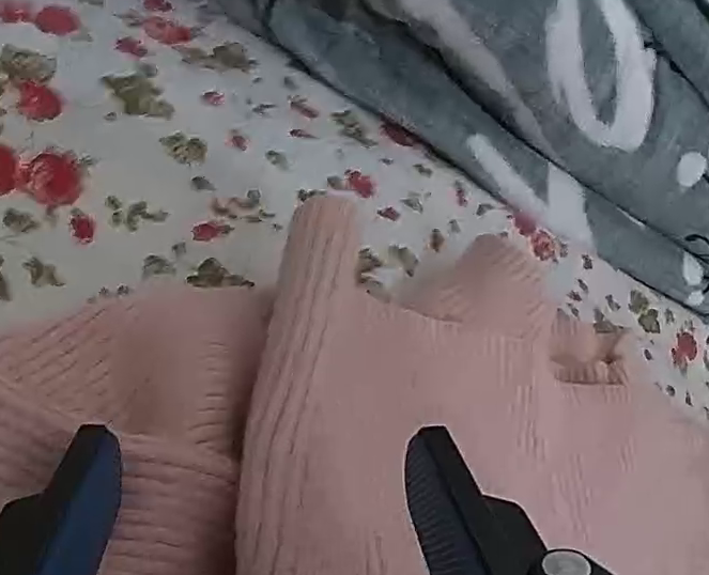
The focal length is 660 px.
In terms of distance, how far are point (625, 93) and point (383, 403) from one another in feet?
0.70

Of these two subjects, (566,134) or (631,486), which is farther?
(566,134)

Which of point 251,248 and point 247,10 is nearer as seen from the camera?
point 251,248

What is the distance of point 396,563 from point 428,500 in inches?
1.58

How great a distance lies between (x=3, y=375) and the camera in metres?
0.11

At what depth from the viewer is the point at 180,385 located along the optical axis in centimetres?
14.0

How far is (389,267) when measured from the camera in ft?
0.81

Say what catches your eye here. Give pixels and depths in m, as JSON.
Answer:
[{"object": "pink sweater", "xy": [384, 494], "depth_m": 0.155}]

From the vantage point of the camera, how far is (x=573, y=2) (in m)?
0.26

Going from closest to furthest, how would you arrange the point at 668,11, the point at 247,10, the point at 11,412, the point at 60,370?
the point at 11,412, the point at 60,370, the point at 247,10, the point at 668,11

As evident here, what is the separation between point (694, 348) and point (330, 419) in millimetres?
316

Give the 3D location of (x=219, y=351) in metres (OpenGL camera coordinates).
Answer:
(-0.031, -0.015, -0.151)

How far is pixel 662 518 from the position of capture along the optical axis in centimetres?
24.3

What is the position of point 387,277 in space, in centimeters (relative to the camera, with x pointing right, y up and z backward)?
(1.2, 0.4, -24.3)

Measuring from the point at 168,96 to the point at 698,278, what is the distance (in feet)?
1.11

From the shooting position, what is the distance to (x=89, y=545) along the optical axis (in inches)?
3.46

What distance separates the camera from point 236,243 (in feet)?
0.68

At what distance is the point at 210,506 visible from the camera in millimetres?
121
